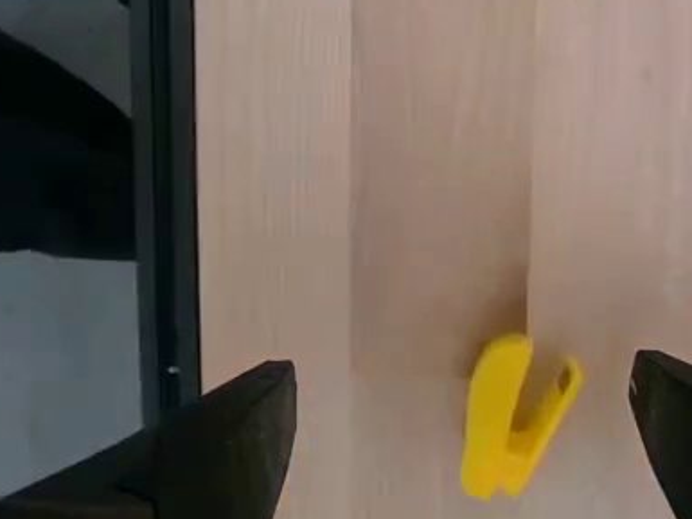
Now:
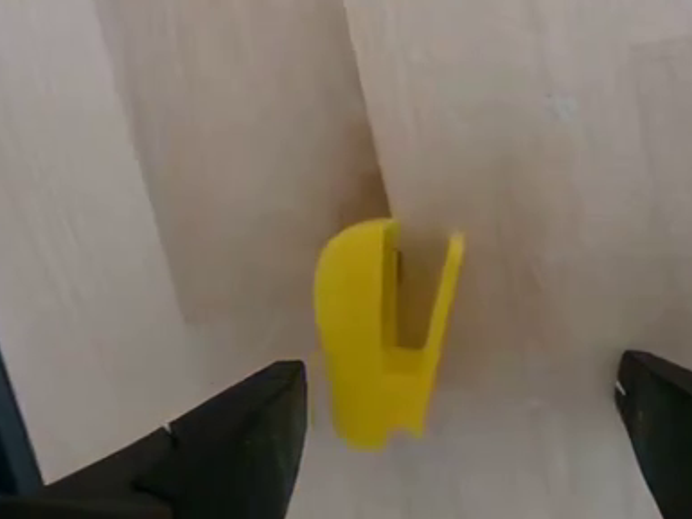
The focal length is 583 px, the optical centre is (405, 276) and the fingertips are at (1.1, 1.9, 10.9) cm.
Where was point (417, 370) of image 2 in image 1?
[528, 455]
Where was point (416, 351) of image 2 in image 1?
[526, 436]
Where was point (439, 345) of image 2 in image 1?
[547, 440]
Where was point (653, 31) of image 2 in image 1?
out of view
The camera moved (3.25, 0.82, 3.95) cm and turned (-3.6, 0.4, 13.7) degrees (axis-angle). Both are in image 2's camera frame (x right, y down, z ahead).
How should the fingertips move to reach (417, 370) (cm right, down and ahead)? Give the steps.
Same point in image 1: (528, 455)
Lens distortion: small
Without the rotation = (528, 455) rotated by (3.6, -0.4, -13.7) degrees = (556, 383)
Parallax in x = 556 − 417 = 139 px
Pixels from centre = 556 − 405 = 151 px
Depth = (focal length × move right − pixels from centre × move ahead) ÷ parallax = (583 × 3.25 − 151 × 3.95) ÷ 139 = (1894.75 − 596.45) ÷ 139 = 1298.3 ÷ 139 = 9.3 cm
Right of the camera = (x − centre x) × depth ÷ focal length = (417 − 405) × 9.3 ÷ 583 = 0.2 cm
Down from the camera = (y − centre y) × depth ÷ focal length = (370 − 276) × 9.3 ÷ 583 = 1.5 cm
Offset = (right, down, depth) − fingertips = (0.2, 1.5, 9.3) − (1.1, 1.9, 10.9) = (-0.9, -0.4, -1.6) cm
If I closed now, would that point be between the fingertips? yes
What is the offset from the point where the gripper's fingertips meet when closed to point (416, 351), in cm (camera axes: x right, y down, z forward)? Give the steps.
Same point in image 1: (526, 436)
Lens distortion: small
Without the rotation = (526, 436) rotated by (3.6, -0.4, -13.7) degrees = (550, 365)
Parallax in x = 550 − 416 = 134 px
Pixels from centre = 550 − 405 = 145 px
Depth = (focal length × move right − pixels from centre × move ahead) ÷ parallax = (583 × 3.25 − 145 × 3.95) ÷ 134 = (1894.75 − 572.75) ÷ 134 = 1322 ÷ 134 = 9.9 cm
Right of the camera = (x − centre x) × depth ÷ focal length = (416 − 405) × 9.9 ÷ 583 = 0.2 cm
Down from the camera = (y − centre y) × depth ÷ focal length = (351 − 276) × 9.9 ÷ 583 = 1.3 cm
Offset = (right, down, depth) − fingertips = (0.2, 1.3, 9.9) − (1.1, 1.9, 10.9) = (-0.9, -0.6, -1.0) cm
If I closed now, would that point be between the fingertips? yes
